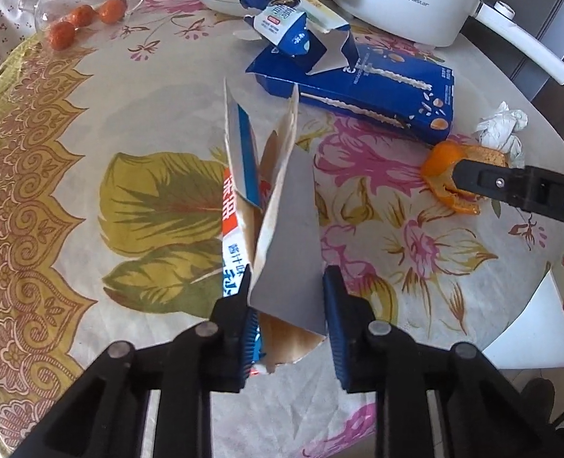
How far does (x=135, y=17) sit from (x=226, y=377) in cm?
43.6

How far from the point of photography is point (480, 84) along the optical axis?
0.303m

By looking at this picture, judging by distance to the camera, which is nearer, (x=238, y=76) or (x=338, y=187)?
(x=338, y=187)

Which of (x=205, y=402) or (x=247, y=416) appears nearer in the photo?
(x=205, y=402)

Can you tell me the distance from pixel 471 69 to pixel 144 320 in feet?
1.626

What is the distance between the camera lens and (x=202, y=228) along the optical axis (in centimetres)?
18.0

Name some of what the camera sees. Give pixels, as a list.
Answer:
- white chair (536, 324)
- torn cardboard box (277, 230)
- peel (450, 169)

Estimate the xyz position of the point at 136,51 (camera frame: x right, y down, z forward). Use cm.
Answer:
(-16.7, -19.4, 25.0)

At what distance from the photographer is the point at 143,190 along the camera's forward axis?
18.5cm

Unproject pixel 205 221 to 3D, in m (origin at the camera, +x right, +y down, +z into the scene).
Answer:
(-0.049, -0.004, 0.182)

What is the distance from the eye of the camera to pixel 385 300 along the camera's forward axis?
173 mm

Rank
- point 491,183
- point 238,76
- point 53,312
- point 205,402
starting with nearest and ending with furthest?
point 205,402
point 491,183
point 53,312
point 238,76

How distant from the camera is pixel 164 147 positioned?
202 millimetres

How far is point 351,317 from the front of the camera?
85mm

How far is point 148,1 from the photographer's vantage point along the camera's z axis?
0.993 feet

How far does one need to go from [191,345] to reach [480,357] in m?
0.079

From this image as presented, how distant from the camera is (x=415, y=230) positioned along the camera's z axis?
196mm

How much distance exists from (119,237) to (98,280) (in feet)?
0.105
